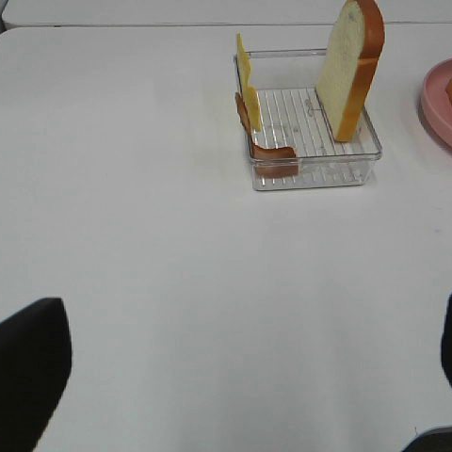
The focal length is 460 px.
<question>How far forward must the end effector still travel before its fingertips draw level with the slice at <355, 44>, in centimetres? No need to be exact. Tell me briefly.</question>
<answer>39 cm ahead.</answer>
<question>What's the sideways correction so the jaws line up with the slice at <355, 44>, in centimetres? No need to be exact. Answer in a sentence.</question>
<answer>It comes to 11 cm to the right.</answer>
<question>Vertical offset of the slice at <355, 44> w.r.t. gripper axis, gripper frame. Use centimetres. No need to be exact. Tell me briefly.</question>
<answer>6 cm up relative to the gripper axis.</answer>
